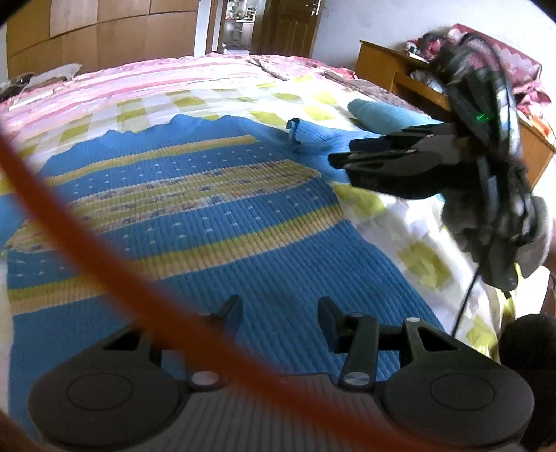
### What is the depth value of the checked bedspread near (222, 101)? Reply in plain English.
The depth at the checked bedspread near (222, 101) is 44.3cm.

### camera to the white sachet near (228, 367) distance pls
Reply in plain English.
I don't see any white sachet in this image.

### nearer the camera? pixel (186, 150) or pixel (334, 30)
Reply in plain English.
Of pixel (186, 150) and pixel (334, 30), the one in front from the camera's view is pixel (186, 150).

